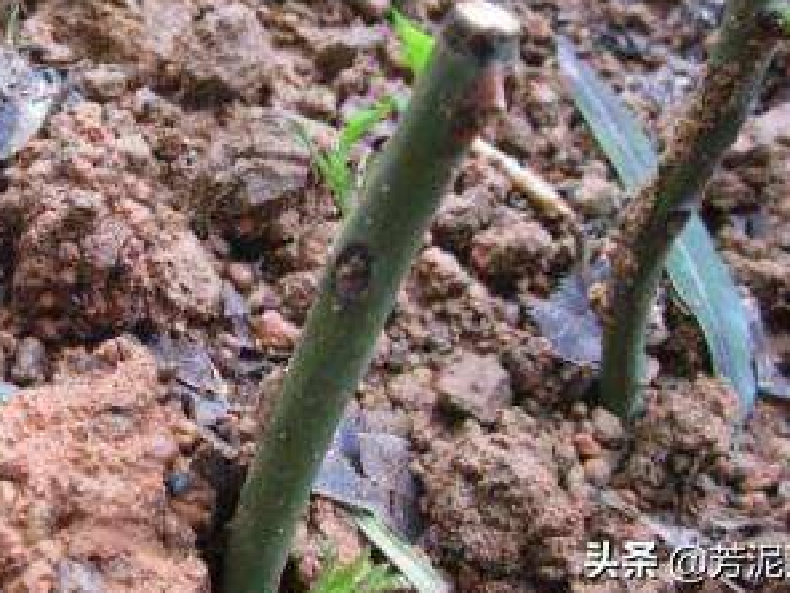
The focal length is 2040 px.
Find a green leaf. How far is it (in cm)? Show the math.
Pixel: (692, 239)
Endpoints: (564, 41), (756, 396)
Apparent span = √((756 - 564)² + (396 - 41)²) = 404 px
Real span ≈ 7.5 cm
Distance from the camera = focal length × real span / apparent span = 2040 × 7.5 / 404 = 37.9 cm
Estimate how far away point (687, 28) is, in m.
0.451
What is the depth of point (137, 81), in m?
0.382
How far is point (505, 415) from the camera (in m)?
0.343
